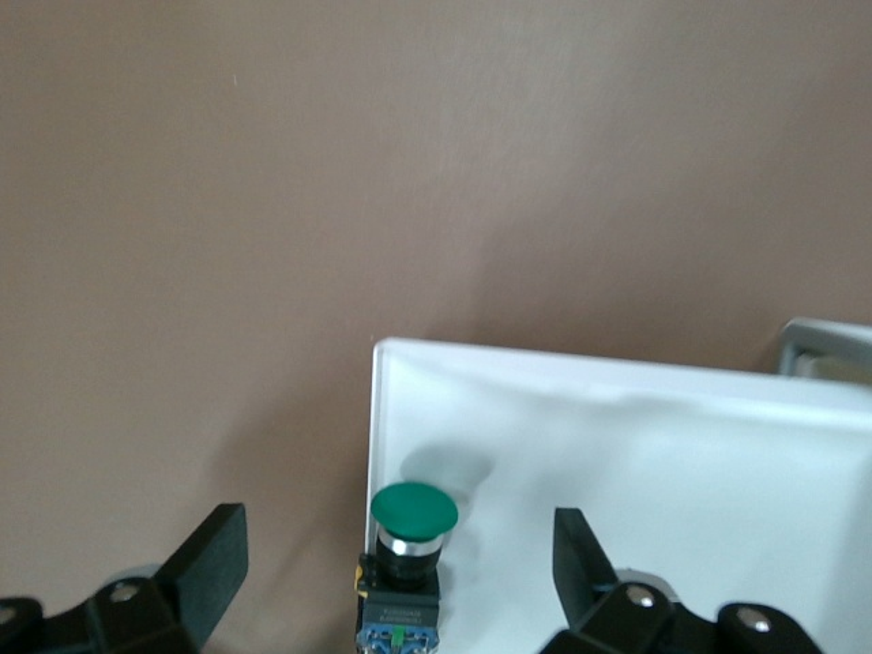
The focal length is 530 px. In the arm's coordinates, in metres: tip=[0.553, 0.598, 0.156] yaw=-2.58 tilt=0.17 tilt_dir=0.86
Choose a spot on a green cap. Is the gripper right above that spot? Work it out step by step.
Green cap: pixel (416, 511)
Going straight down, the gripper lands at: (449, 411)
Error right in the picture ≈ -0.014 m
Error up in the picture ≈ -0.043 m
Picture right, in the arm's axes = (cos(yaw), sin(yaw)) = (cos(-2.58), sin(-2.58)) = (-0.846, -0.533)
Picture up, in the arm's axes = (-sin(yaw), cos(yaw)) = (0.533, -0.846)
Move = error right · picture right + error up · picture up = -0.014 · (-0.846, -0.533) + (-0.043) · (0.533, -0.846) = (-0.011, 0.044) m
New position = tip + move = (0.553, 0.598) + (-0.011, 0.044) = (0.542, 0.642) m
Length of the move = √((-0.011)² + 0.044²) = 0.045 m
Lined up (within 0.02 m)? 0.045 ≥ 0.02, so no
